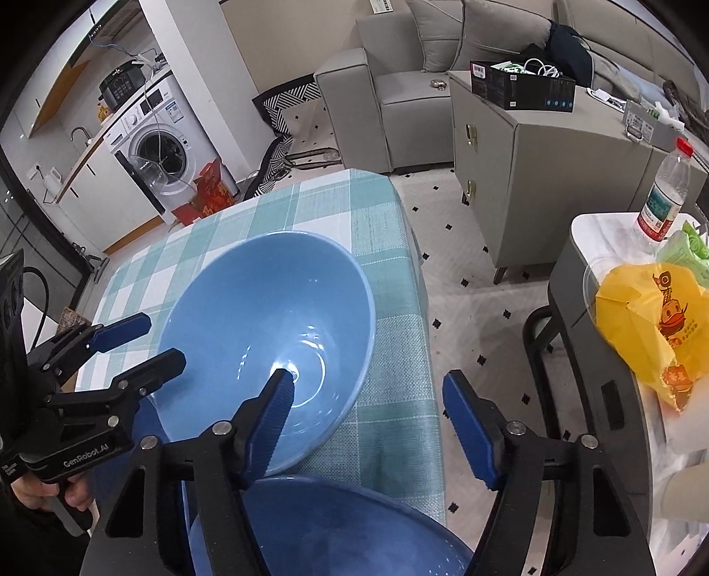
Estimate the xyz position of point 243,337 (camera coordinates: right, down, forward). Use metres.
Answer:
(-0.106, 0.026, 0.214)

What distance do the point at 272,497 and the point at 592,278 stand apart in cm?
43.6

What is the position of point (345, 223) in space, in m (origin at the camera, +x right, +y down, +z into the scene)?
(-0.026, -0.097, 0.308)

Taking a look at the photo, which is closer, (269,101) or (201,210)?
(201,210)

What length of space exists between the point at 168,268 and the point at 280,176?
113.5cm

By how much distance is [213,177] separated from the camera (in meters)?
1.08

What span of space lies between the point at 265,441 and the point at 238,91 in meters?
1.68

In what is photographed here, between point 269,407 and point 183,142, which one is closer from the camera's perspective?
point 269,407

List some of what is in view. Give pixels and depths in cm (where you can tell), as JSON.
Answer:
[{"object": "side table", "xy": [584, 230], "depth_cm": 33.2}, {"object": "yellow bag", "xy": [642, 319]}, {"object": "water bottle", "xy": [664, 190]}]

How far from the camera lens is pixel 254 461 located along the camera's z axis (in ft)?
0.22

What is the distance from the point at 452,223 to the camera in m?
0.87

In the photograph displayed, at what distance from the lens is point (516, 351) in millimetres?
614

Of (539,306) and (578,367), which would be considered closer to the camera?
(578,367)

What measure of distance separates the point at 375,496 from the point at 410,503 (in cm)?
8.9

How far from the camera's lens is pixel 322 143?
141.7cm

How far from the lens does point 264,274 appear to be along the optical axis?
0.21m

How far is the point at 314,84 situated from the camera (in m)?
1.21

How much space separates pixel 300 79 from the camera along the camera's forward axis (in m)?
1.17
